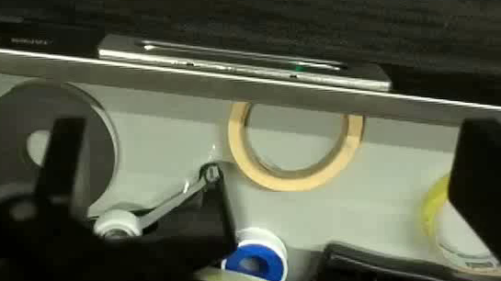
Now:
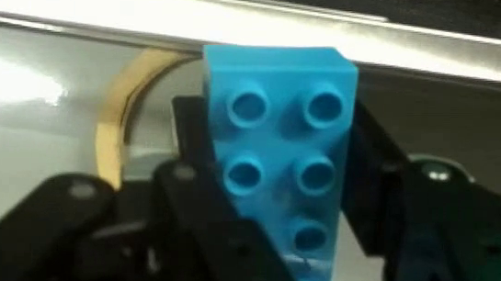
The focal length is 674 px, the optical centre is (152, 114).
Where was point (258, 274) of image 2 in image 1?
on the gripper
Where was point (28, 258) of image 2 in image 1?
on the gripper
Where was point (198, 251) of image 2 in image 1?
on the gripper
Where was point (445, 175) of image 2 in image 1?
on the gripper
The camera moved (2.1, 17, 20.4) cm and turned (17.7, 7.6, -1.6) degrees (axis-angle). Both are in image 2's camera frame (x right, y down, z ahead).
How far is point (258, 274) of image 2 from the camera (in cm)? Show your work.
In image 1: it moves with the camera, so can't triangulate
Depth: about 9.1 cm
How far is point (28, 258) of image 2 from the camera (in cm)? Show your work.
In image 1: it moves with the camera, so can't triangulate
Depth: about 10.0 cm
